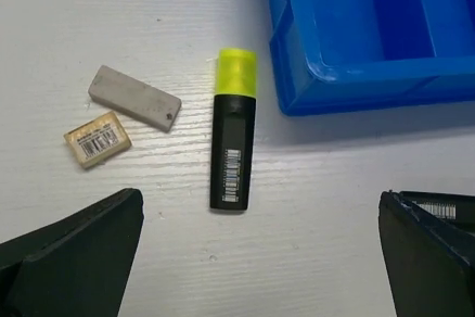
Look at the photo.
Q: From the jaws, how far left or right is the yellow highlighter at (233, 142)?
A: Left: 21 millimetres.
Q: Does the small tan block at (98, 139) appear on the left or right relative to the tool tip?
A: Left.
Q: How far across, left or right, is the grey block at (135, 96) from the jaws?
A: Left: 84 millimetres.
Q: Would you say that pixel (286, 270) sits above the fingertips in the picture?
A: No.
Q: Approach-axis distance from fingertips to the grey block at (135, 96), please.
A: 117 millimetres.
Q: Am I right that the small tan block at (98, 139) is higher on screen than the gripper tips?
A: Yes.
